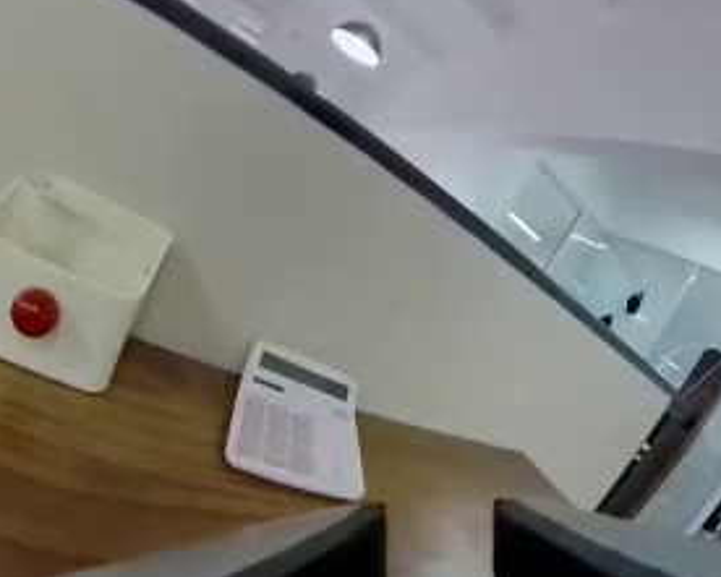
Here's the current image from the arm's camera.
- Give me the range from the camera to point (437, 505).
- 0.358 m
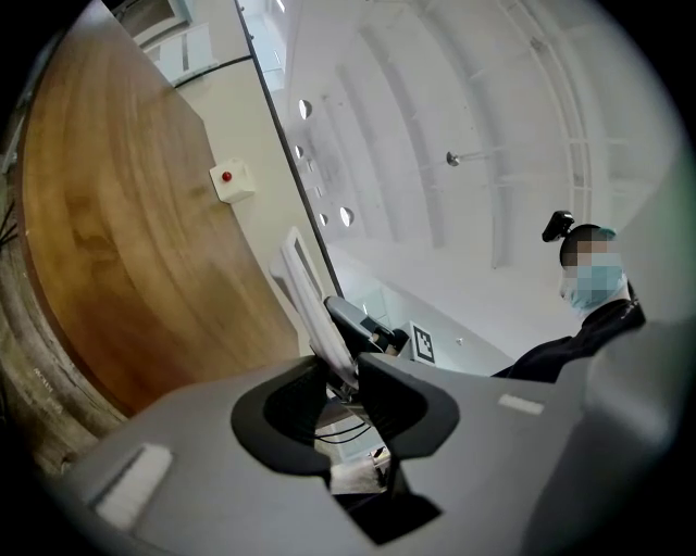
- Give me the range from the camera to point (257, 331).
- 0.373 m
